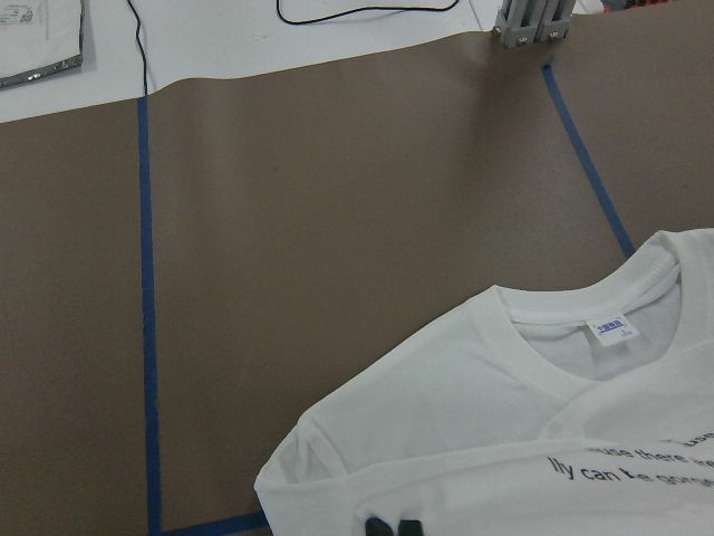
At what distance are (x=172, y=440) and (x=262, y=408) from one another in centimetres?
7.0

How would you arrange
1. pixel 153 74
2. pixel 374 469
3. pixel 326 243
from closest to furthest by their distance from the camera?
pixel 374 469 → pixel 326 243 → pixel 153 74

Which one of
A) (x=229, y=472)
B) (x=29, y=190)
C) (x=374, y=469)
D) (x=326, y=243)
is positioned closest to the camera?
(x=374, y=469)

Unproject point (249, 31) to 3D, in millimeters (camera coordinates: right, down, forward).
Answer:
(-146, -322, 699)

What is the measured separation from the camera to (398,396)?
1.263ft

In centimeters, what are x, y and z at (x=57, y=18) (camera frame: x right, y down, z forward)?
(-41.8, -35.2, 71.8)

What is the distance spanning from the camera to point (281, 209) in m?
0.461

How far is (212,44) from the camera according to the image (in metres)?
0.693

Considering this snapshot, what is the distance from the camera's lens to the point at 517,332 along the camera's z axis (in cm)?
40.2

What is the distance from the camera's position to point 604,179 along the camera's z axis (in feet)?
1.501

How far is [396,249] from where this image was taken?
43.9 centimetres

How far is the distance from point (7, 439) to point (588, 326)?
0.452 metres

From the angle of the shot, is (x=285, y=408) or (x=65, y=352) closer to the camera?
(x=285, y=408)

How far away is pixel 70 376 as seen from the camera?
1.339 feet

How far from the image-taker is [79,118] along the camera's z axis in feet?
1.689

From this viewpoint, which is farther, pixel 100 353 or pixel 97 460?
pixel 100 353

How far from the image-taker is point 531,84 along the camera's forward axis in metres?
0.505

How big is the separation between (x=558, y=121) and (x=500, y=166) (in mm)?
78

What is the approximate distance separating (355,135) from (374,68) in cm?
8.5

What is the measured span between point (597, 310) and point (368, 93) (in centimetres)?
29.1

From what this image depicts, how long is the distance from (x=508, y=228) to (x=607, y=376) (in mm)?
141

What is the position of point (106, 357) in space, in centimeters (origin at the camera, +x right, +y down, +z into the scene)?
(-20.0, 6.9, 41.3)

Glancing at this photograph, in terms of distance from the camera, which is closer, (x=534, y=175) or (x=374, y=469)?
(x=374, y=469)
